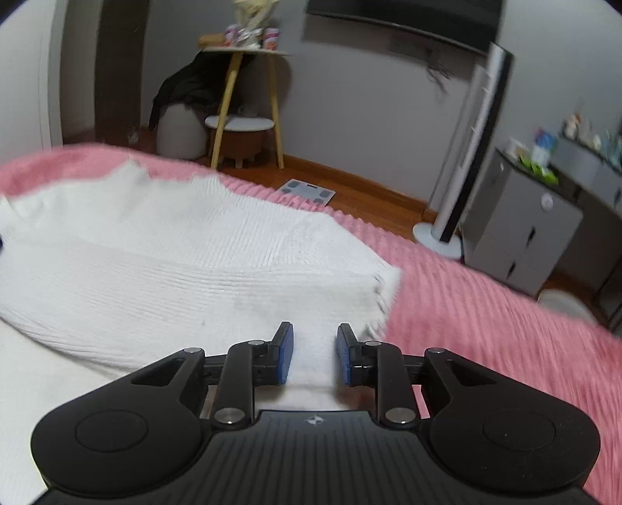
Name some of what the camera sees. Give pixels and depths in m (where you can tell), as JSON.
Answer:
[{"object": "tower fan", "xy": [466, 155], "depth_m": 1.045}, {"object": "floor scale", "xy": [306, 192]}, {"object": "yellow-legged side table", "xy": [244, 51], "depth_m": 1.054}, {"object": "grey cabinet", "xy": [521, 229], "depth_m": 0.926}]

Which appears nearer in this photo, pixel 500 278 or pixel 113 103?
pixel 500 278

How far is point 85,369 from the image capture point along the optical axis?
122 millimetres

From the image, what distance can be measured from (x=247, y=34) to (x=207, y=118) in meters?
0.52

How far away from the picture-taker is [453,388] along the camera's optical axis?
0.06 m

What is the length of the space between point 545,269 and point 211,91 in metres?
1.89

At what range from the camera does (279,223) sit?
0.829 ft

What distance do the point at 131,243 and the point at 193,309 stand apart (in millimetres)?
95

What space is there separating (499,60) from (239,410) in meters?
1.32

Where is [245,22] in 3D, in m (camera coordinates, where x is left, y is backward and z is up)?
(0.348, -1.023, 1.182)

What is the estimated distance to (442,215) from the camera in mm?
1240

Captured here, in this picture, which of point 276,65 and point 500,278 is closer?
point 500,278

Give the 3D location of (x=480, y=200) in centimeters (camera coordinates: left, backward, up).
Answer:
(-73.9, -113.7, 28.7)

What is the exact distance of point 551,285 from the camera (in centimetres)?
119.7

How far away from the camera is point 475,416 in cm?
5.2

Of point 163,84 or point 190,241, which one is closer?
point 190,241

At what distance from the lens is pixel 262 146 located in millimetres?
1650

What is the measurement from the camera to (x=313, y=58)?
1.30 meters
